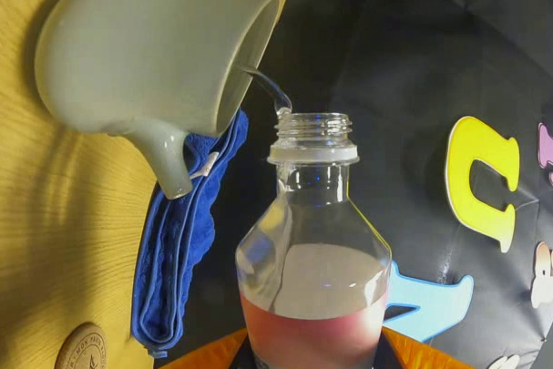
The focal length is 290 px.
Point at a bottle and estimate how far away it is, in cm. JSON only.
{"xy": [310, 252], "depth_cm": 8.9}
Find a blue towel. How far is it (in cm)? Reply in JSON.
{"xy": [180, 225], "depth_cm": 25.8}
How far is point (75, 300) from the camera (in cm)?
13.0
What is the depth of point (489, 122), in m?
0.708
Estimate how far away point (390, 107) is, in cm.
60.7
